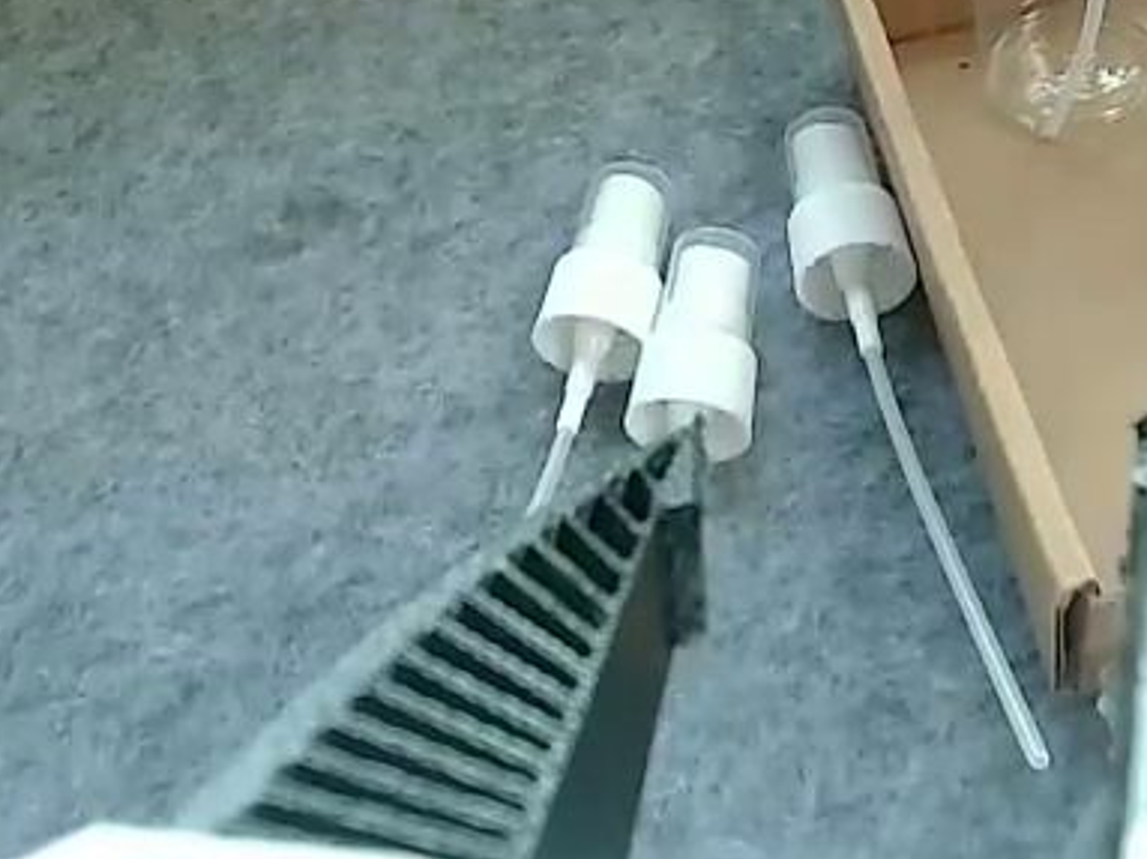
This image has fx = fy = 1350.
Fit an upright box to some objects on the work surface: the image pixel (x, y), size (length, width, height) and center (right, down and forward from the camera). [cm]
white spray pump: [699, 363], [4.4, 2.3, 2.0], [2.7, -1.6, 25.1] cm

